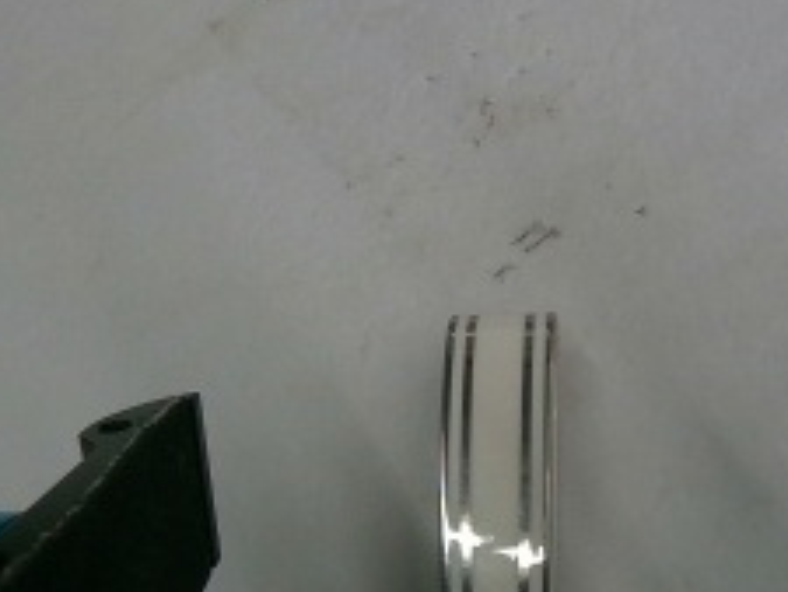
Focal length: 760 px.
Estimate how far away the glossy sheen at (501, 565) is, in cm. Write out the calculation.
True size ≈ 1.5 cm
Opposite edges: (442, 564), (547, 566)
Size in the image = sqrt((547 - 442)^2 + (566 - 564)^2) = 105 px
Distance from the camera = focal length * true size / size in the image = 760 * 1.5 / 105 = 10.9 cm
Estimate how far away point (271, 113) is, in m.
0.169
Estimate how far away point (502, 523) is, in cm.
10.8
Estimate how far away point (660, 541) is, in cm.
12.4
